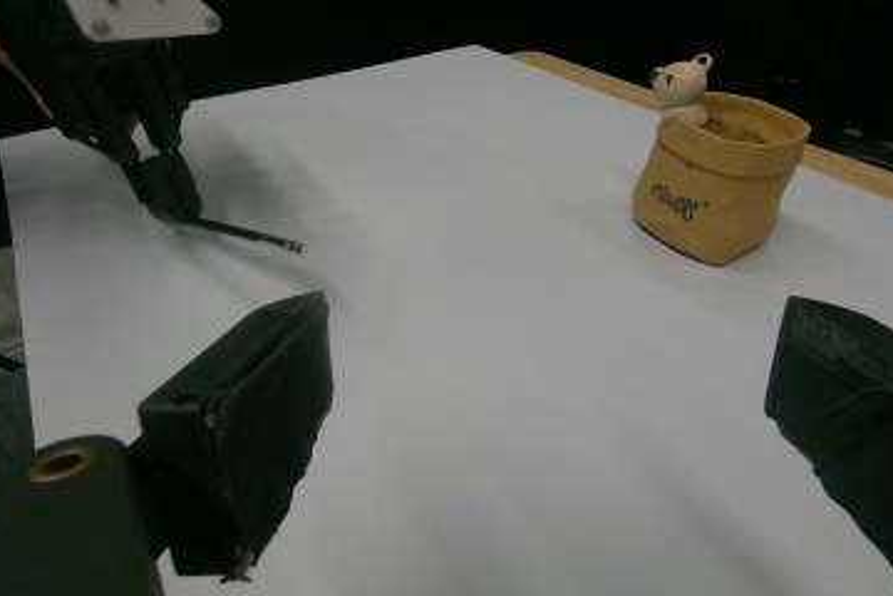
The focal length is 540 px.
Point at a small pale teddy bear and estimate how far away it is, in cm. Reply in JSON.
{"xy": [680, 85], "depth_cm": 28.5}
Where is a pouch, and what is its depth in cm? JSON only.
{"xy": [713, 180], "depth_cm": 28.8}
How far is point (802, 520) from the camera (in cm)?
19.7
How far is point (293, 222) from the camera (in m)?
0.356
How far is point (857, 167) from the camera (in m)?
0.465
